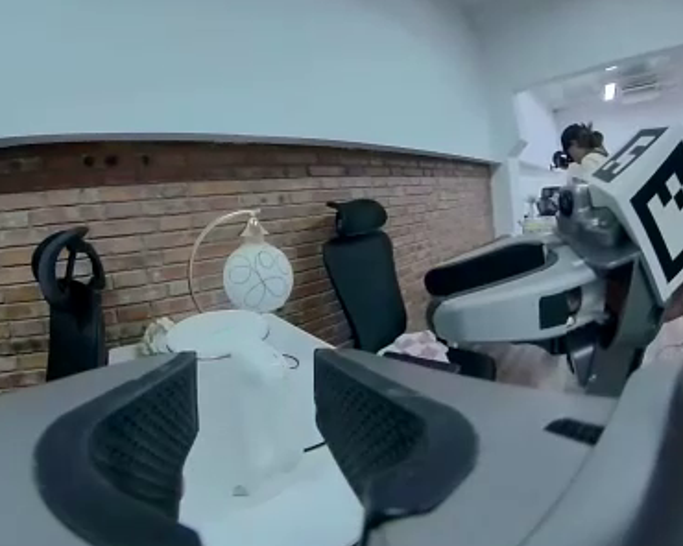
The kettle at (x=264, y=417) or the spot at (x=296, y=213), farther from camera?

The spot at (x=296, y=213).

Judge whether the spot at (x=277, y=427) lies more than 20cm away from the camera. (Y/N)

Y.

What's the depth of the spot at (x=438, y=189) in this frame?

198cm.

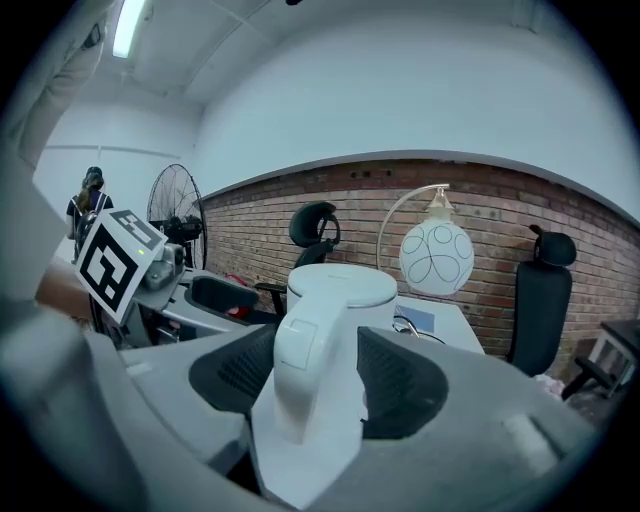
The handle at (x=305, y=370) or the spot at (x=356, y=222), farther from camera?

The spot at (x=356, y=222).

Judge whether the spot at (x=408, y=139) lies more than 20cm away from the camera. (Y/N)

Y.

What's the depth of the spot at (x=437, y=147) in this frame?

45cm.

